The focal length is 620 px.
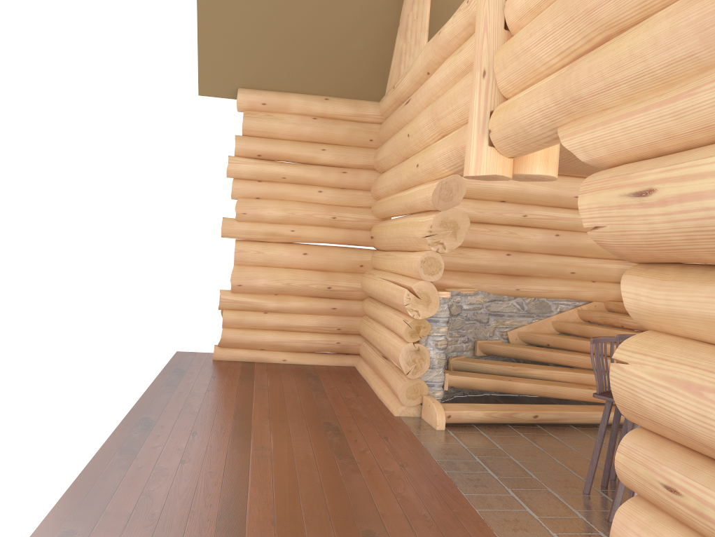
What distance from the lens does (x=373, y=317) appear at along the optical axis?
9382 mm

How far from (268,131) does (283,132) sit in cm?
25

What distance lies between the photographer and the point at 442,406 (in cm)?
719

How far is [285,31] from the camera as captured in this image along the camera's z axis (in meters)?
9.38

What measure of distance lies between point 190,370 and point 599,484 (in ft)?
19.2

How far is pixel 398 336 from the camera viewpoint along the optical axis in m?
7.85

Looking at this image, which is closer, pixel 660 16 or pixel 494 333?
pixel 660 16

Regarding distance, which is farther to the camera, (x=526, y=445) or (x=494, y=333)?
(x=494, y=333)

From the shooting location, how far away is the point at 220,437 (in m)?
6.08

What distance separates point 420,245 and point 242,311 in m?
3.89

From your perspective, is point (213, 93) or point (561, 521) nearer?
point (561, 521)

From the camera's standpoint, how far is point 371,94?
10.2 metres

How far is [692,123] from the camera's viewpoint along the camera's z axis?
105 inches

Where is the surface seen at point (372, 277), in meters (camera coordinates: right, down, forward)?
(0.23, 0.13, 9.32)

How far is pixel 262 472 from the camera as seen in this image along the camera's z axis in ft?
17.1

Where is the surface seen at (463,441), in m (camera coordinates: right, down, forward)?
(1.12, 1.82, 6.54)

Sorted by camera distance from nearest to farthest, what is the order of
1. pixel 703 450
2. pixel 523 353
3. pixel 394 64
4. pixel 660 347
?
pixel 703 450 → pixel 660 347 → pixel 523 353 → pixel 394 64

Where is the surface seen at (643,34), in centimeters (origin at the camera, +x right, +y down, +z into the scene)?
(136, -111, 294)

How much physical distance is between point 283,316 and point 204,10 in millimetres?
4803

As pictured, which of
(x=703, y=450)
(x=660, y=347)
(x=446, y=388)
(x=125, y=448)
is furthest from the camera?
(x=446, y=388)

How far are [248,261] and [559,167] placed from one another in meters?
5.15

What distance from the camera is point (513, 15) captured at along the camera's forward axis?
4796 millimetres

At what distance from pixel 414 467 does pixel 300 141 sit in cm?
608
